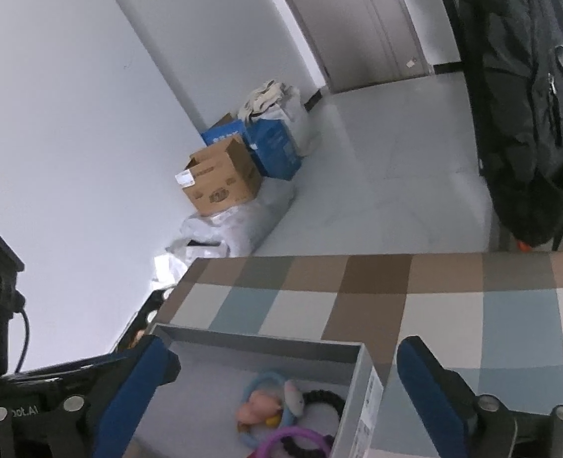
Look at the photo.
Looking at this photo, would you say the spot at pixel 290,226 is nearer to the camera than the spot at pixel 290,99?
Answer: Yes
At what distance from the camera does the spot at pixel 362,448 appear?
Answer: 13.5 cm
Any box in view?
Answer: Yes
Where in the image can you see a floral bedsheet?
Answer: Can't see any floral bedsheet
